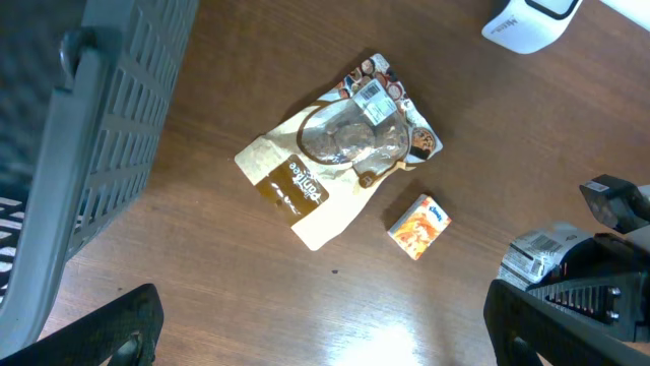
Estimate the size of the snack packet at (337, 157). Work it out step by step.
True size ≈ 22.2 cm
Edge pixels: (274, 204), (412, 102)
Apparent size = √((412 - 274)² + (204 - 102)²) = 172 px
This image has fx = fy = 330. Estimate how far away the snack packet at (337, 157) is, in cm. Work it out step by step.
Depth = focal length × true size / apparent size = 330 × 22.2 / 172 = 42.6 cm
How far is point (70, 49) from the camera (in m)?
0.143
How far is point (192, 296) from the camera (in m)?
0.418
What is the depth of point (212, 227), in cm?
41.5
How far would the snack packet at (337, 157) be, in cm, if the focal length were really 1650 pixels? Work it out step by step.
Depth = focal length × true size / apparent size = 1650 × 22.2 / 172 = 213.0 cm
